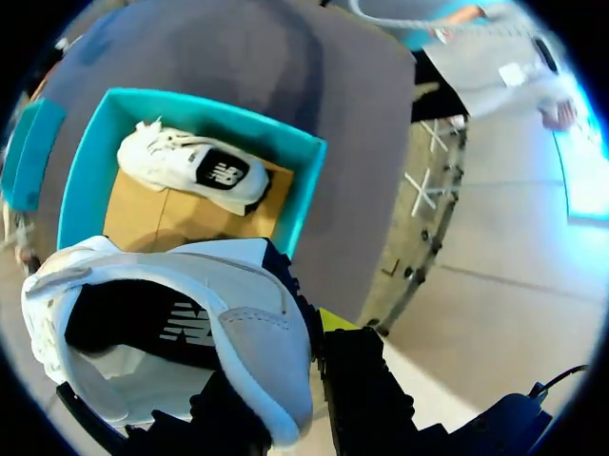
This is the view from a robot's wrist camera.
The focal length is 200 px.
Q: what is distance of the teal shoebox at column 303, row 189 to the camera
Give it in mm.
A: Somewhere near 244 mm.
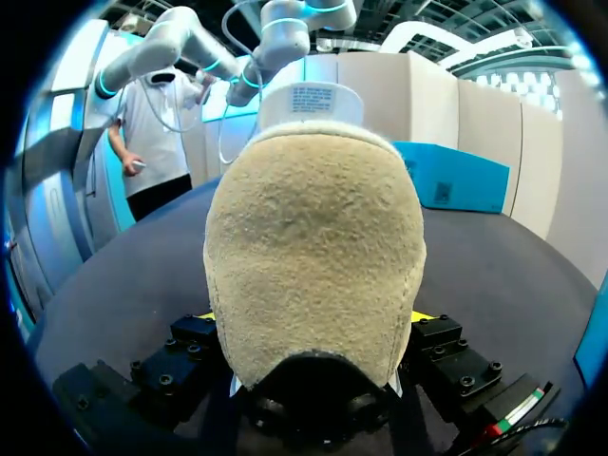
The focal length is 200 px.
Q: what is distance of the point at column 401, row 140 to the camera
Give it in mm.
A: Somewhere near 1520 mm.
